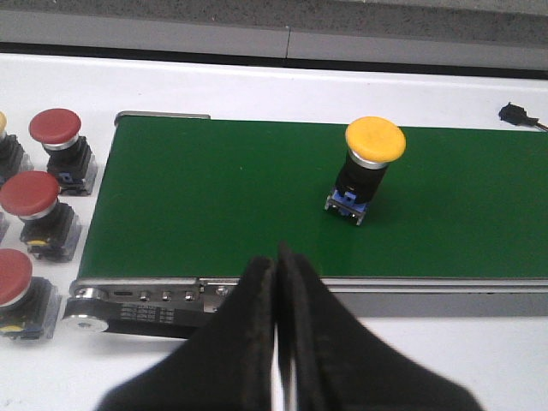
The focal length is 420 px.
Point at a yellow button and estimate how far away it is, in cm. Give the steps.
Location: (375, 139)
Edge pixels: (346, 139), (404, 139)
Size in the image = 404 - 346 = 58 px
True size: about 3.7 cm
Distance from the camera = focal length * true size / size in the image = 420 * 3.7 / 58 = 26.8 cm
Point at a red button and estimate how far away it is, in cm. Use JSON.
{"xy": [54, 126], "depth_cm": 34.2}
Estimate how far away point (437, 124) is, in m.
0.498
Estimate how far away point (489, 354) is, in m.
0.339
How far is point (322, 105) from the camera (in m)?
0.498
